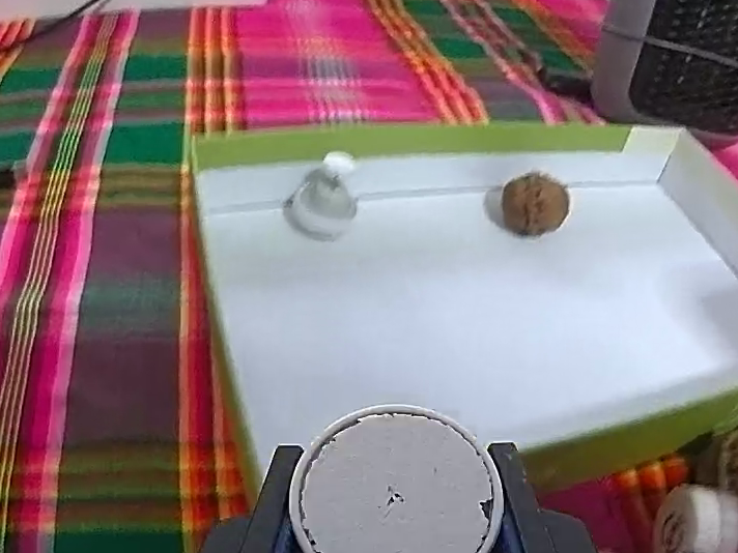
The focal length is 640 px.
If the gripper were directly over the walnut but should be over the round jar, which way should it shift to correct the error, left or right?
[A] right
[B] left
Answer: B
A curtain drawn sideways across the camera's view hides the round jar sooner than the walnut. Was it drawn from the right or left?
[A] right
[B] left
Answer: B
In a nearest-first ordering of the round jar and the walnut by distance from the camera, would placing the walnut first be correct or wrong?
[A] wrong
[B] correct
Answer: A
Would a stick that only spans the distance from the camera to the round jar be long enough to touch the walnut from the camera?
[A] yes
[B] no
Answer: B
